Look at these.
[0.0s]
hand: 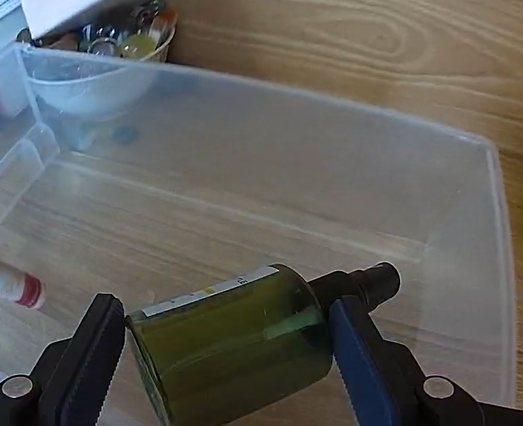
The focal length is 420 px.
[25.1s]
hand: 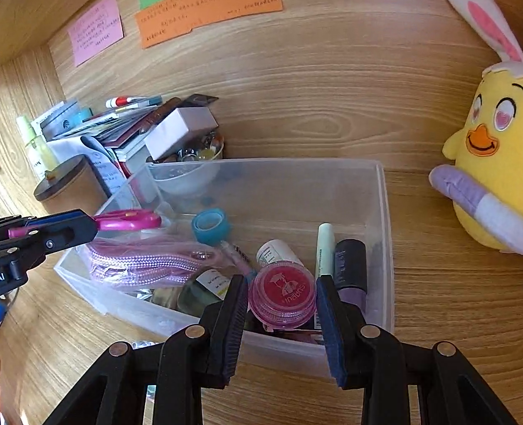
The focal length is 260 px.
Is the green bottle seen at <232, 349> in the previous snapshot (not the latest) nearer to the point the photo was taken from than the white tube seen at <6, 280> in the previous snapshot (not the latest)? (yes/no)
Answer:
Yes
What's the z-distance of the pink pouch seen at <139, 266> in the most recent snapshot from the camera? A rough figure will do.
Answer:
I'd estimate 159 millimeters.
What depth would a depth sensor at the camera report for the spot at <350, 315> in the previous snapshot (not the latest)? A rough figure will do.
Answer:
Somewhere near 106 millimeters.
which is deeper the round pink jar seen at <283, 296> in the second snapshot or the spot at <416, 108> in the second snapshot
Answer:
The spot at <416, 108> in the second snapshot, it's more distant.
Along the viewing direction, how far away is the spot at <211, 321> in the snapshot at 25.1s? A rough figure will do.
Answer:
The spot at <211, 321> in the snapshot at 25.1s sits about 82 millimeters away.
